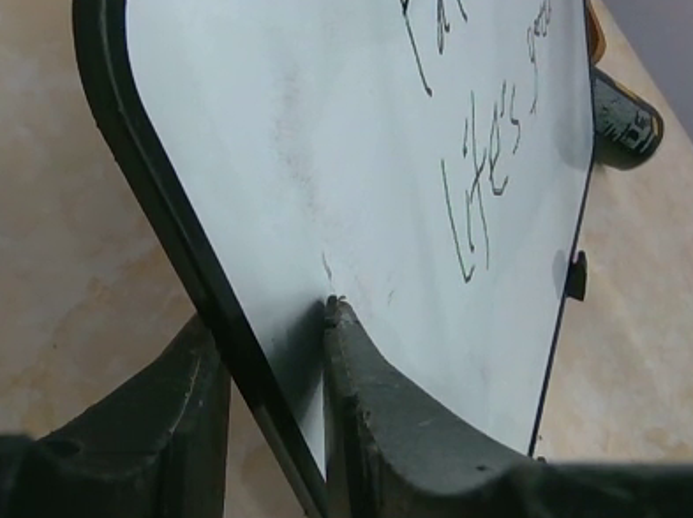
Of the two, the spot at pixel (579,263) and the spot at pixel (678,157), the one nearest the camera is the spot at pixel (579,263).
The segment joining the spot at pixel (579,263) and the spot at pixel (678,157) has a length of 35.1cm.
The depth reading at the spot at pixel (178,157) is 10.4cm.
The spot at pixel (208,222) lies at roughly 11.1cm from the camera.
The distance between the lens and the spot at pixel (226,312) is 11.6cm.
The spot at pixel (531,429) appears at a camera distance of 34.6cm.
